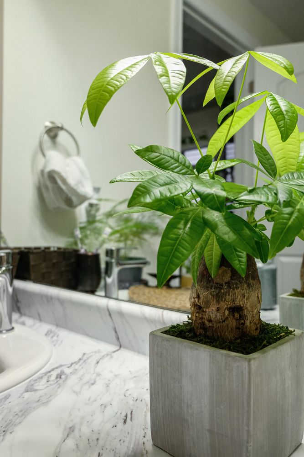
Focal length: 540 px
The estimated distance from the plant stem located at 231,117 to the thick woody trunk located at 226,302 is 181 mm.
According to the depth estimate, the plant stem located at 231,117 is 532 mm from the camera.
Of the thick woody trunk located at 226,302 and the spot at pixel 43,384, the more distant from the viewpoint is the spot at pixel 43,384.
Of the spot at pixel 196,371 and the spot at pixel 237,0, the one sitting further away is the spot at pixel 237,0.
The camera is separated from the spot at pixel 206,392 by 500 mm.
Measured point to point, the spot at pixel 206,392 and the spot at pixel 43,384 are 276 mm apart.
